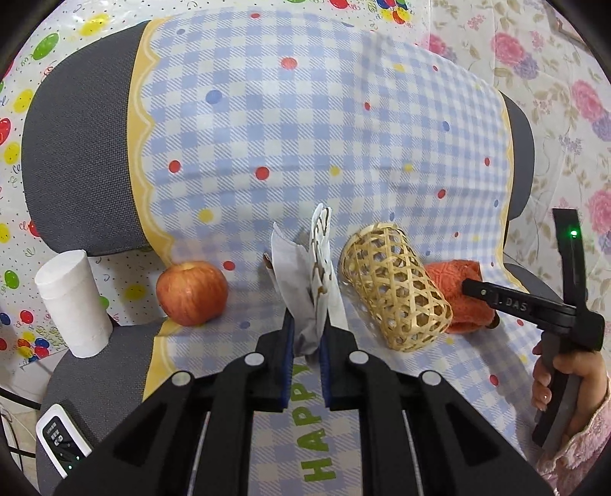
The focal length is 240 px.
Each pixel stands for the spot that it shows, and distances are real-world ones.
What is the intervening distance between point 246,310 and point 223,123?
20.2cm

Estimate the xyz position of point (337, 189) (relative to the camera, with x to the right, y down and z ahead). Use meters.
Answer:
(0.034, -0.071, 0.235)

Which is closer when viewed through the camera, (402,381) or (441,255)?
(402,381)

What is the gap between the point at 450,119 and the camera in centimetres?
24.0

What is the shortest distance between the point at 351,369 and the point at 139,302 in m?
0.476

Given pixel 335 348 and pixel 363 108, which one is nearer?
pixel 335 348

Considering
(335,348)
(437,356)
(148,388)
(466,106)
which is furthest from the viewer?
(466,106)

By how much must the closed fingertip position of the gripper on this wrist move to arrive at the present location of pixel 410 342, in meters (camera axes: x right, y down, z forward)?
(0.095, 0.041, 0.056)

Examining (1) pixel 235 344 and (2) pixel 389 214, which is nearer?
(1) pixel 235 344

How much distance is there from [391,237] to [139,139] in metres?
0.282

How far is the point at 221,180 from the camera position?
0.654 feet

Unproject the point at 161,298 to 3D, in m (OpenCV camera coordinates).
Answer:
(-0.149, 0.042, 0.210)

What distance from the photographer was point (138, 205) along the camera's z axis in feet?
0.604

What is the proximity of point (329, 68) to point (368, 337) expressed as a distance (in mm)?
274

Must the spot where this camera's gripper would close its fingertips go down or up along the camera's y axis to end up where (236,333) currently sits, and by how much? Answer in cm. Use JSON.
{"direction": "down", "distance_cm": 4.3}

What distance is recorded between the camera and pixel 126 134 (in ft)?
0.494

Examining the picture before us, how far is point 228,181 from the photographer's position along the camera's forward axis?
202 mm

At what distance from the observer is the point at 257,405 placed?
0.203 ft

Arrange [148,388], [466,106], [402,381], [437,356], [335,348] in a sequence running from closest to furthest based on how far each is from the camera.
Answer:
[402,381] < [335,348] < [148,388] < [437,356] < [466,106]

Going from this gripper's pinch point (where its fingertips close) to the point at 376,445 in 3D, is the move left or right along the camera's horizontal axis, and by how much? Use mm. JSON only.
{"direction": "right", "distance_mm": 17}

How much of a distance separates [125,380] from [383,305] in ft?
0.886

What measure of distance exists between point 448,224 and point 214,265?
1.121ft

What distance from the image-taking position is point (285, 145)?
0.654 ft

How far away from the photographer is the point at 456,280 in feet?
0.768

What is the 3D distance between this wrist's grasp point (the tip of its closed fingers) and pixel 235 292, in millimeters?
181

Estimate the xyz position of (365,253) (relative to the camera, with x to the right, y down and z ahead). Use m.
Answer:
(0.066, -0.005, 0.253)

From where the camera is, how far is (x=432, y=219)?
305 mm
